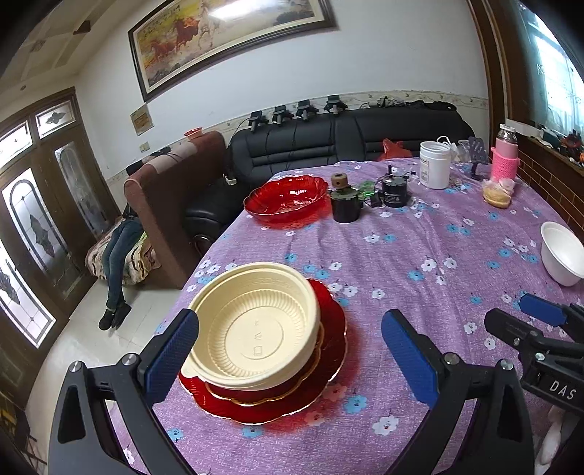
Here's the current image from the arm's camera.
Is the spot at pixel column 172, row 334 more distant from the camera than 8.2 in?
No.
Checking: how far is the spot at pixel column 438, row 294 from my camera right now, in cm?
About 26.0 cm from the camera.
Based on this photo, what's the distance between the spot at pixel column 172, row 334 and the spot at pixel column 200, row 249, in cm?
approx 150.6 cm
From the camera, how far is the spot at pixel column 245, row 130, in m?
1.582 m, roughly.
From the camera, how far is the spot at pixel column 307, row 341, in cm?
The spot at pixel column 307, row 341 sits about 17.3 cm away.
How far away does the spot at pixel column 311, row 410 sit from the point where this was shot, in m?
About 0.186 m.
